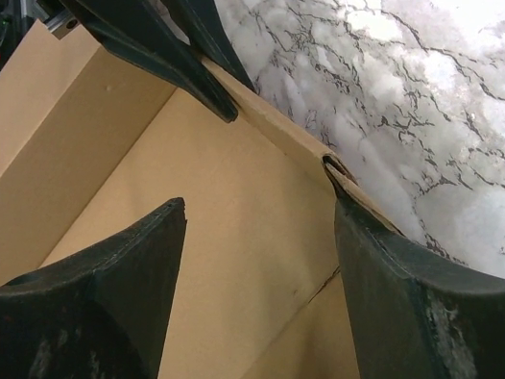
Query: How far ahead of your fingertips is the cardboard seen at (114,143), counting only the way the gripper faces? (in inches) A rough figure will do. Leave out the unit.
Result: 4
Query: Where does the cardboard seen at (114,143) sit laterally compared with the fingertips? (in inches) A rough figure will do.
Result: left: 4
